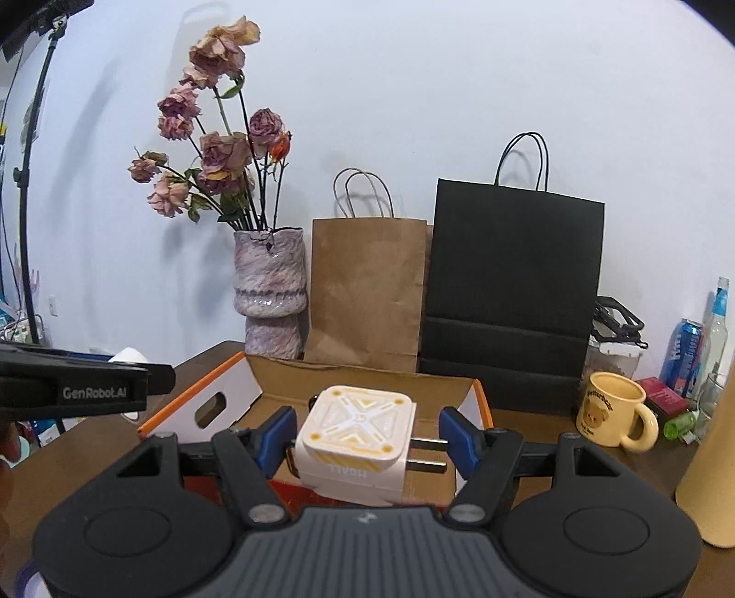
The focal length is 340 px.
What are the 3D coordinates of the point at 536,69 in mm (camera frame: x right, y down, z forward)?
(290, -456, 406)

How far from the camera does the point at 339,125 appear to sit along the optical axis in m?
0.535

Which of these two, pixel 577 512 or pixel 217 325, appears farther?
pixel 217 325

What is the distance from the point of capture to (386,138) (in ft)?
1.714

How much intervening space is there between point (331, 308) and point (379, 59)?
1.558 ft

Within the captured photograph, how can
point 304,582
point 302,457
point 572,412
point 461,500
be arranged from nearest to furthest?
1. point 304,582
2. point 461,500
3. point 302,457
4. point 572,412

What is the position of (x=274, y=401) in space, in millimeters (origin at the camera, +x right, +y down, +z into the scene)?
(-134, 98, 468)

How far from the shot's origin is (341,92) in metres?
0.514

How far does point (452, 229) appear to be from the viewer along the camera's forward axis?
445 millimetres

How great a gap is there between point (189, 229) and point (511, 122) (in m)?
0.702

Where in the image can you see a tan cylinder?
(710, 465)

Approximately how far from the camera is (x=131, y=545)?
1.49 inches

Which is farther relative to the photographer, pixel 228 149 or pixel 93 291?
pixel 93 291

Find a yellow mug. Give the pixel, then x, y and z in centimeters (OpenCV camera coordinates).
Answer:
[613,410], at (32.0, 10.1, 35.5)

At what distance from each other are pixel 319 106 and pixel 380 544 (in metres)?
0.672

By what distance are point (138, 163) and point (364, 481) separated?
0.675 m

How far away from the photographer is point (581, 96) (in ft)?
1.307

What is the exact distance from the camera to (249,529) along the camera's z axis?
52 millimetres

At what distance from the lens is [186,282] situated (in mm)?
733
